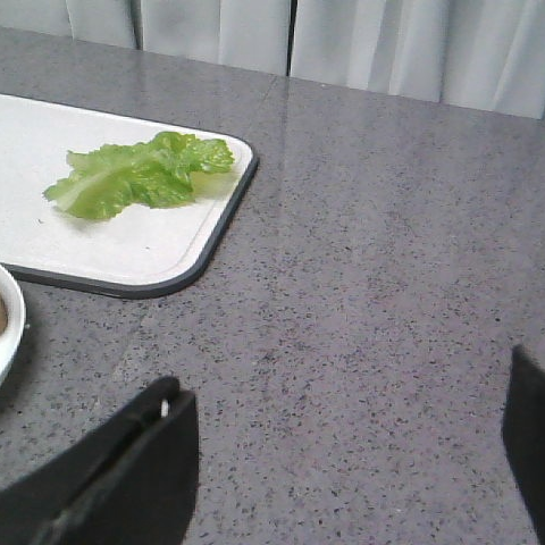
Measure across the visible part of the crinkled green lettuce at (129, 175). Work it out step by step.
Real size ≈ 14.5 cm
Edges: (43, 192), (232, 157)
Size in pixels = sqrt((232 - 43)^2 + (192 - 157)^2) = 192 px
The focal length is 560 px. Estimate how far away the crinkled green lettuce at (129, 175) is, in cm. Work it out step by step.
Distance = focal length * real size / size in pixels = 560 * 14.5 / 192 = 42.3 cm
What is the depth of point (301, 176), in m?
0.526
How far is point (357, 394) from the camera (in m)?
0.328
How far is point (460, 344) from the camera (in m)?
0.373
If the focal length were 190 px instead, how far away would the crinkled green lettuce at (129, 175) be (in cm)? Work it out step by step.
Distance = focal length * real size / size in pixels = 190 * 14.5 / 192 = 14.3 cm
